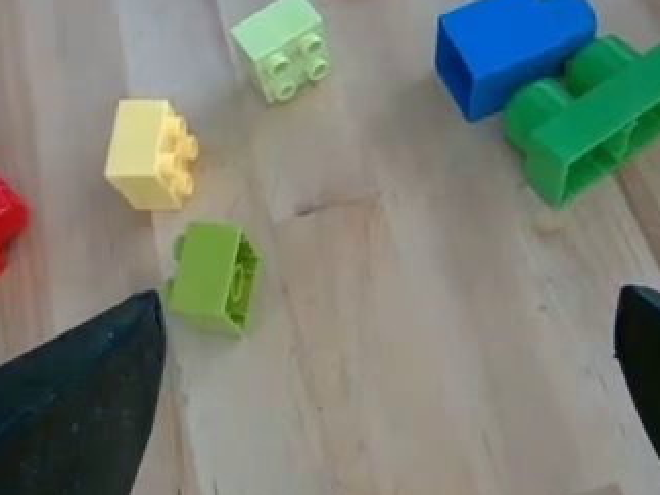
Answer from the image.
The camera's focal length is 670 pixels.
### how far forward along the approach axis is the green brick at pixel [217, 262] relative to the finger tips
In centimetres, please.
10.8 cm.

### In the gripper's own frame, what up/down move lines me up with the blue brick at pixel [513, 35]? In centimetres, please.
Up by 3.1 cm.

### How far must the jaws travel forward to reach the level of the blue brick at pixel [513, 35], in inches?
6.3 in.

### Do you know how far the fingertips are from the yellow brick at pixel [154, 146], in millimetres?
162 mm.

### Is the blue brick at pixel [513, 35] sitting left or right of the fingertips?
Right.

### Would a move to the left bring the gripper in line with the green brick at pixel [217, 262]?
Yep.

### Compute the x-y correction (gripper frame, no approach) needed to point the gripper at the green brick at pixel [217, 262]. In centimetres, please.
Left by 5.4 cm and down by 3.8 cm.

